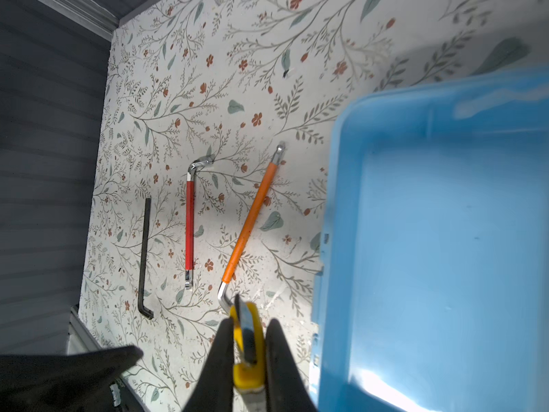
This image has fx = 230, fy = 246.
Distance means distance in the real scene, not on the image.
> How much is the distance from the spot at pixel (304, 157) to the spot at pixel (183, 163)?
21.5 cm
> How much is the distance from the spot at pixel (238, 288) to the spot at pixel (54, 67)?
66.6 cm
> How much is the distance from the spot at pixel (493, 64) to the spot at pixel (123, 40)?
67.0 cm
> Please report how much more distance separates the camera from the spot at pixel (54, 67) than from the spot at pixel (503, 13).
31.1 cm
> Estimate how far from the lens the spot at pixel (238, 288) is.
30.0 cm
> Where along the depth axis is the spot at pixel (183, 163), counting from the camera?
37.0 cm
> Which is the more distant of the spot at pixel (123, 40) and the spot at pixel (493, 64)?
the spot at pixel (123, 40)
